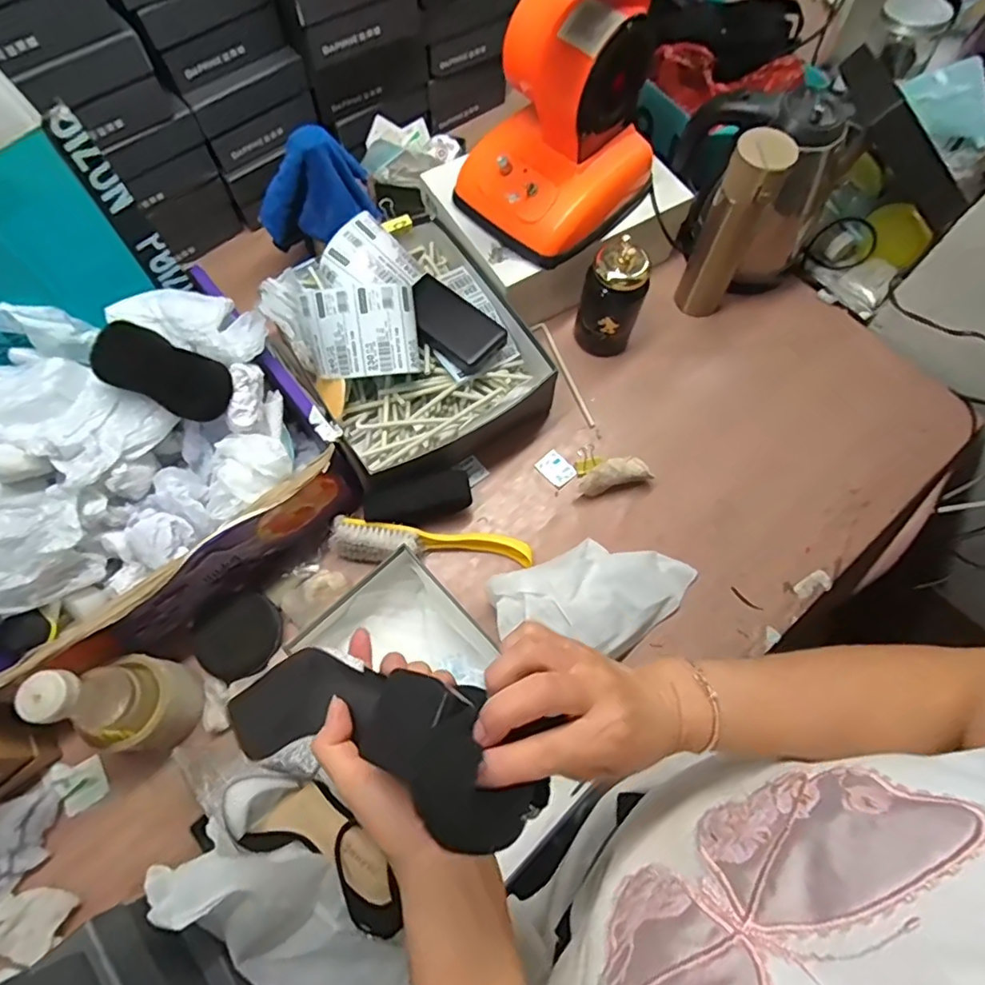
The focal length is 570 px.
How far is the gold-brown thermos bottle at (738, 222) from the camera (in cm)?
71.9
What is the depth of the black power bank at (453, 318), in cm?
71.8
